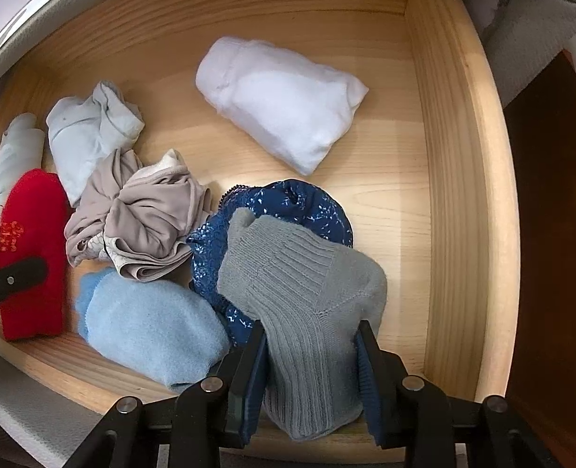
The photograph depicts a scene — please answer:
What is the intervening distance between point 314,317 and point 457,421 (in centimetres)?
6.4

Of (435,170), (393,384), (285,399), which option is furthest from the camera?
(435,170)

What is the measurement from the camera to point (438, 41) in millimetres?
126

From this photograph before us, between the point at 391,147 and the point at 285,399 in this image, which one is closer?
the point at 285,399

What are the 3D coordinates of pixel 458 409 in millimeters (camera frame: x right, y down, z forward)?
(48, 50, 60)

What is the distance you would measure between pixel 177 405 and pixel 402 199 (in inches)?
6.42

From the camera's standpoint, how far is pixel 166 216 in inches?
6.29

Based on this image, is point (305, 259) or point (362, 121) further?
point (362, 121)

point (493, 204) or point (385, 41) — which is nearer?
point (493, 204)

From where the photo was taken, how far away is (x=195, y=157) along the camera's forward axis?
0.187m

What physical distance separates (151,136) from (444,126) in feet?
0.653

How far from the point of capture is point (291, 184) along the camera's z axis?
0.148 metres

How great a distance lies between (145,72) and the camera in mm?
195

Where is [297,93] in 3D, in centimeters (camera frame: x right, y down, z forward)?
(0.4, -7.3, 13.8)

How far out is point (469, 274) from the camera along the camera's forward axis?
0.112 meters

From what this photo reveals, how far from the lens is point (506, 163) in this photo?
94 mm

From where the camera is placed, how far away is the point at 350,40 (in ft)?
0.572

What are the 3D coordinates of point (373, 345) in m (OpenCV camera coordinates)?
(0.030, 0.039, 0.092)

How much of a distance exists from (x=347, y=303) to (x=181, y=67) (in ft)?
0.684

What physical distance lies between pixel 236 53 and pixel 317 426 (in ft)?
0.608

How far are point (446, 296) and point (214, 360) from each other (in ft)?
0.419

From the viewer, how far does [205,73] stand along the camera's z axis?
144mm

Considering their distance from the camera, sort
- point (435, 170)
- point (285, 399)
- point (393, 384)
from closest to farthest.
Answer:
point (393, 384) < point (285, 399) < point (435, 170)
